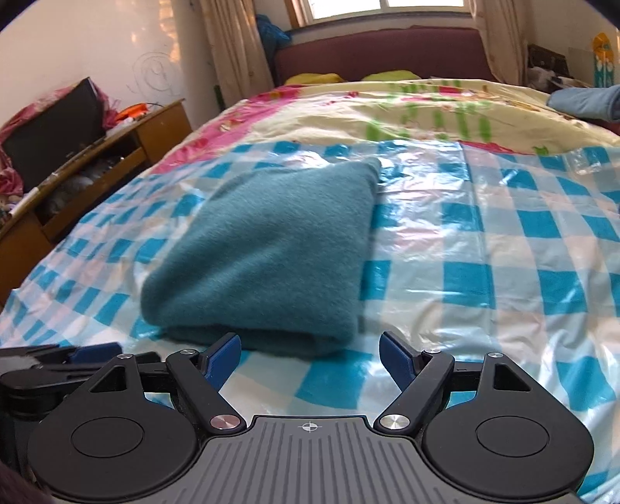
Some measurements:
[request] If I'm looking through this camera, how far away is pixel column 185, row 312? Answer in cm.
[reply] 25.1
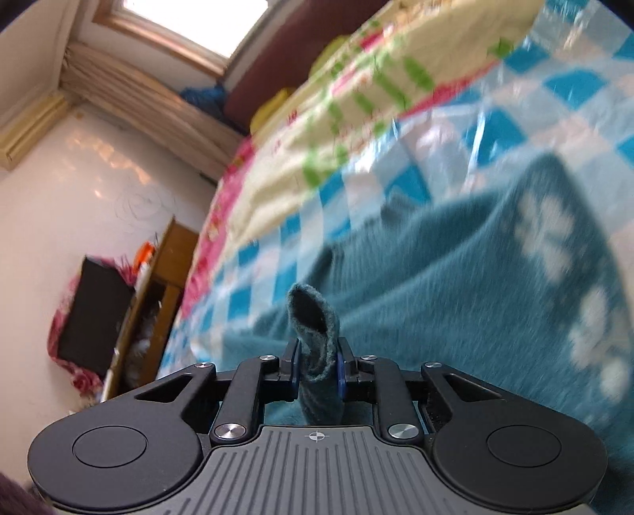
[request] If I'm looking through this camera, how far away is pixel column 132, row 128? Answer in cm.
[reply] 188.0
